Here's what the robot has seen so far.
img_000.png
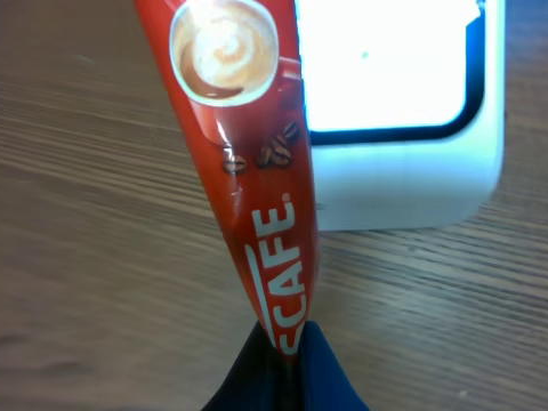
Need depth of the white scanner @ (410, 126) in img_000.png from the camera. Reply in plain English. Roughly 4.9 inches.
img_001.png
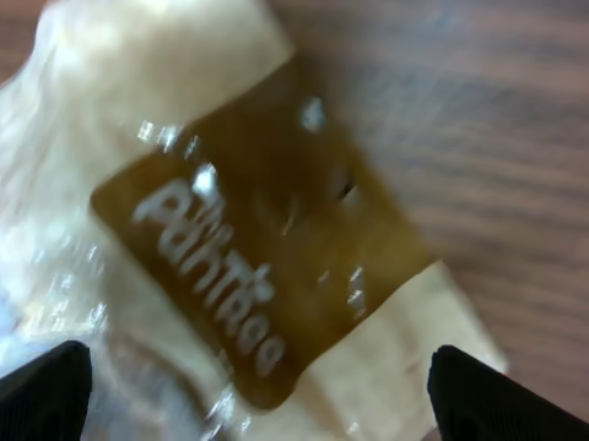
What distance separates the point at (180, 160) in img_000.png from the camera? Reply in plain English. Somewhere near 8.3 inches.
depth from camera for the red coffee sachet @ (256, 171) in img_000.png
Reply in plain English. Around 2.6 inches.
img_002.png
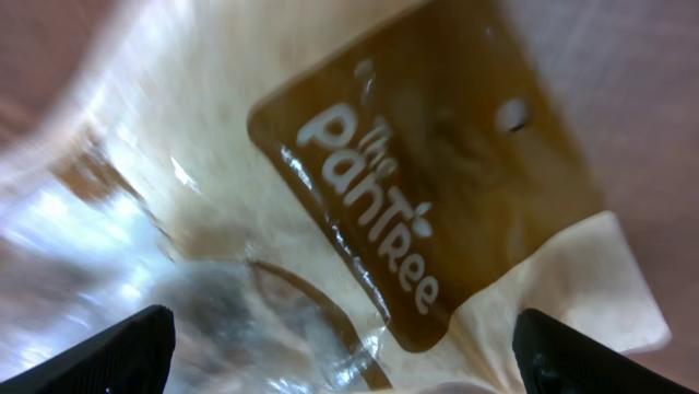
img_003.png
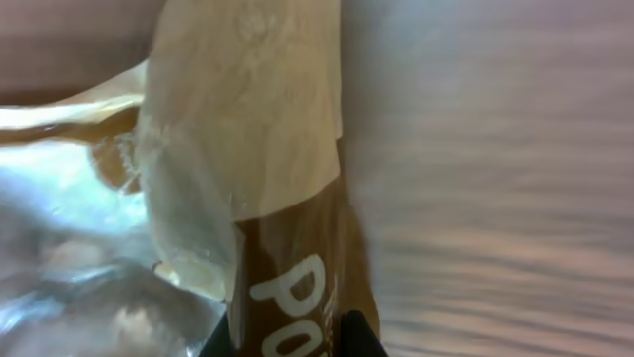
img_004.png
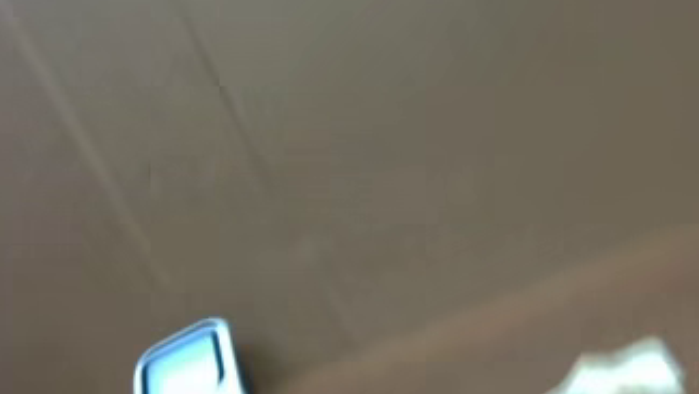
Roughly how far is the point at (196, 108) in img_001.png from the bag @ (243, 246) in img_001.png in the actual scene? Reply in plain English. Best guess: 1.6 inches.
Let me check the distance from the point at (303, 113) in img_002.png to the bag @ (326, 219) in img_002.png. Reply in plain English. Just about 1.2 inches.
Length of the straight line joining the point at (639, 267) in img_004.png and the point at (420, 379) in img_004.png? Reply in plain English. Roughly 7.9 inches in a straight line.
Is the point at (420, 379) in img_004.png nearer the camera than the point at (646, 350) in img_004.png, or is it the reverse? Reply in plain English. The point at (646, 350) in img_004.png is closer.
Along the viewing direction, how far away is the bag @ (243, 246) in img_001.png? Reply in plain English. About 4.4 inches from the camera.
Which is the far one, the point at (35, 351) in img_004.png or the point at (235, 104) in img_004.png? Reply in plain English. The point at (35, 351) in img_004.png is the farther one.
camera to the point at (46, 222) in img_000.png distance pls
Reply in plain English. 8.7 inches from the camera.
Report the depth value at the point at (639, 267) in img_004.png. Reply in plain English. Maybe 21.6 inches.
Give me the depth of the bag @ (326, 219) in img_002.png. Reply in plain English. I'd estimate 4.0 inches.
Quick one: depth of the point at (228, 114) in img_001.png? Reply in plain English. It's about 4.1 inches away.
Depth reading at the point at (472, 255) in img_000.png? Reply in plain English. Maybe 6.8 inches.
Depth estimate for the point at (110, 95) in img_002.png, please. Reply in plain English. It's 4.2 inches away.
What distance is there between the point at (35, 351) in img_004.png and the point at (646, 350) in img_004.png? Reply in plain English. 22.8 inches
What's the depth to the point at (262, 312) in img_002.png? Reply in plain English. Its depth is about 4.5 inches.
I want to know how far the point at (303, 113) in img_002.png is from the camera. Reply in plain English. It's about 3.7 inches away.
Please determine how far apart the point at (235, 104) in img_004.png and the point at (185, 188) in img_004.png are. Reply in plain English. Close to 3.6 inches.
